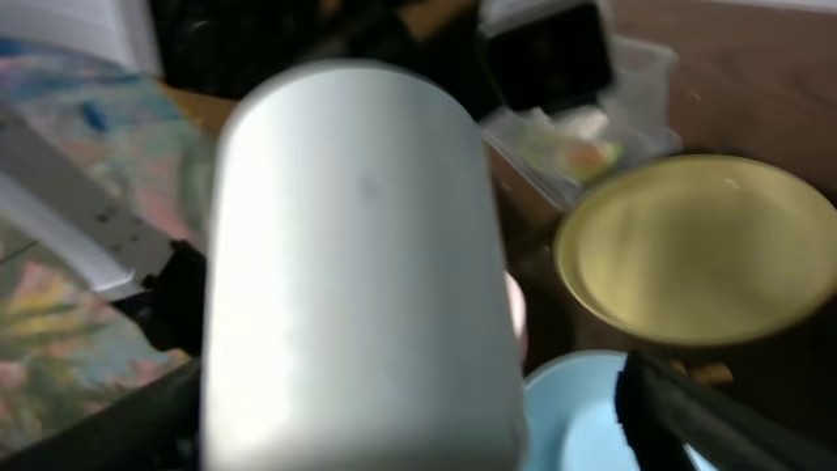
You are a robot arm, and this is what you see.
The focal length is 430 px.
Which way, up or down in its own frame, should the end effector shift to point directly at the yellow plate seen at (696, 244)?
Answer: Down.
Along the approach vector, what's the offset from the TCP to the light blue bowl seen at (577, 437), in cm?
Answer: 12.5 centimetres.
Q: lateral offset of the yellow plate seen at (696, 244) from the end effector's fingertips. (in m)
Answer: 0.223 metres right.
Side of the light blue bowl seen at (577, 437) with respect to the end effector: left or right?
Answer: Right.
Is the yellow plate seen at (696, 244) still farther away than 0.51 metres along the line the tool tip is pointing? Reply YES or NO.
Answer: NO.
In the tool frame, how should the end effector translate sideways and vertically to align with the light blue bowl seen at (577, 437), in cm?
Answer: 10.6 centimetres right, 16.5 centimetres down.
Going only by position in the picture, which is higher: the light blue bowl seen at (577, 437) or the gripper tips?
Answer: The gripper tips.
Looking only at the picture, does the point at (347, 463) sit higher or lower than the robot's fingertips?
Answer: Lower.
